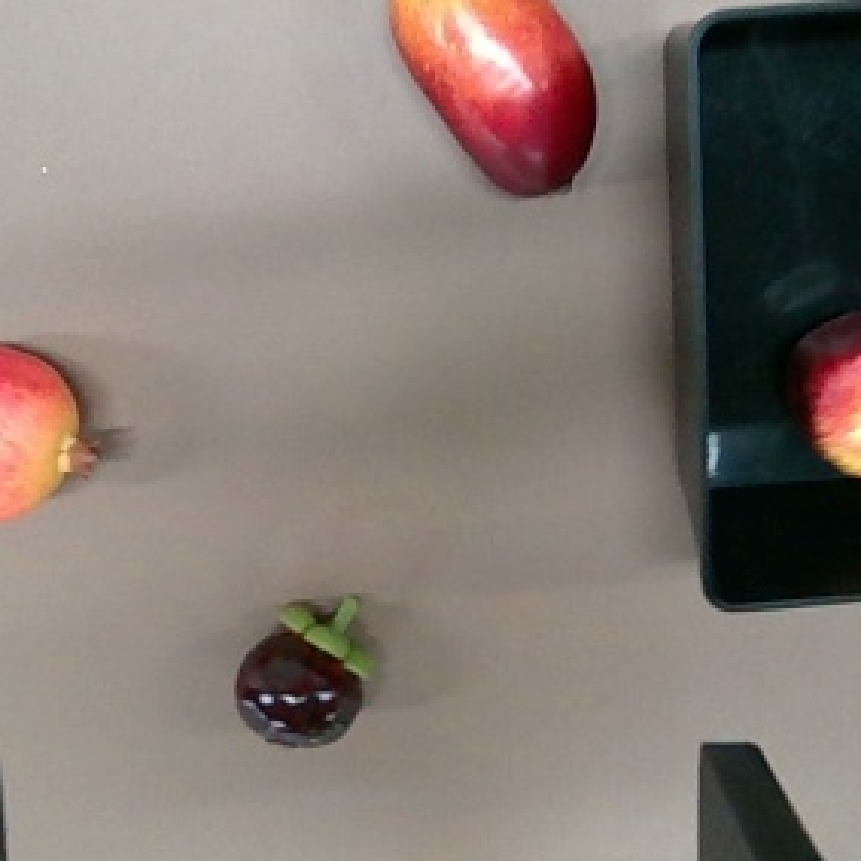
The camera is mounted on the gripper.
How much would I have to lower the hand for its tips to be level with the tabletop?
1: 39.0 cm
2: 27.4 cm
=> 1
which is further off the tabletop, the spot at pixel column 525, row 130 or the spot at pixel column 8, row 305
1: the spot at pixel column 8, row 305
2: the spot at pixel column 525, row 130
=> 2
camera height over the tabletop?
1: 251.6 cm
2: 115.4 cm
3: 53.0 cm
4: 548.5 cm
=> 3
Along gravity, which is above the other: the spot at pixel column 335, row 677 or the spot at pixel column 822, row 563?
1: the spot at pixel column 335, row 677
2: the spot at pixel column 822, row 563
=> 2
